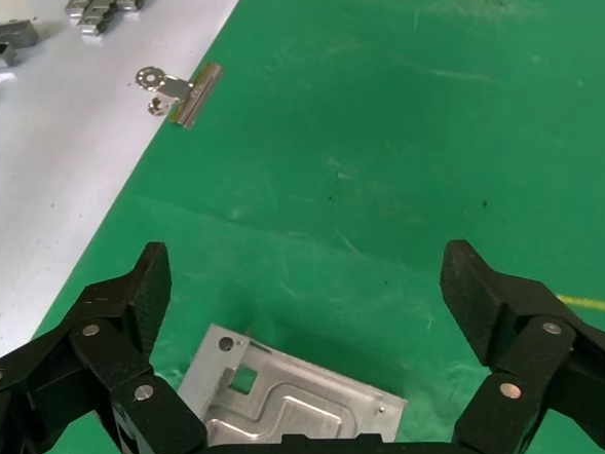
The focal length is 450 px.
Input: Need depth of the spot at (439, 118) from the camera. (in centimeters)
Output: Around 34.8 cm
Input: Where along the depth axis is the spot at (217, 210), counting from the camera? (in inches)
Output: Around 11.9 in
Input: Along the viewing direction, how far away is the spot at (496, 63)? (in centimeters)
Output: Around 38.1 cm
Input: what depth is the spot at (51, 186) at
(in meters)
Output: Around 0.446 m
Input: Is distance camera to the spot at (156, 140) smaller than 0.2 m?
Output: No
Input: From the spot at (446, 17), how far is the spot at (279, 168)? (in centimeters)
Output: Around 22.6 cm
